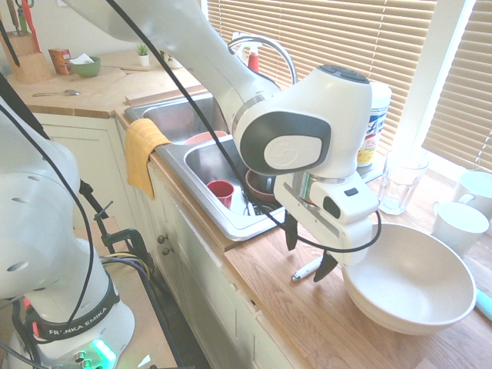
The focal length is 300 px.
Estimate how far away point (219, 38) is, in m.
0.384
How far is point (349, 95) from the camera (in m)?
0.347
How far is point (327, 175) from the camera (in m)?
0.405
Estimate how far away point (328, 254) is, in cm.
47.1
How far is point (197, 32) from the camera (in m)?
0.361
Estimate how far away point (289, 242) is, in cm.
57.5
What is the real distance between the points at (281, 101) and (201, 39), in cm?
12.7
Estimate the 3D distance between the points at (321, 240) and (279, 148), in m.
0.190
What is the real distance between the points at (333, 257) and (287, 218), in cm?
12.2
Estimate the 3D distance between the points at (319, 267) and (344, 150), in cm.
21.8
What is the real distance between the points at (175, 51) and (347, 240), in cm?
32.5
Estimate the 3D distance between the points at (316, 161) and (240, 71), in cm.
16.6
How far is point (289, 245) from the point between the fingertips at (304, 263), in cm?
4.3
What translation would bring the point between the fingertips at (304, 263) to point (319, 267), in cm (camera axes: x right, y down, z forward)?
1.3, -0.8, -5.9
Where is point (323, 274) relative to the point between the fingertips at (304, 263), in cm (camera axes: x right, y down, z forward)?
2.0, 0.3, -5.8
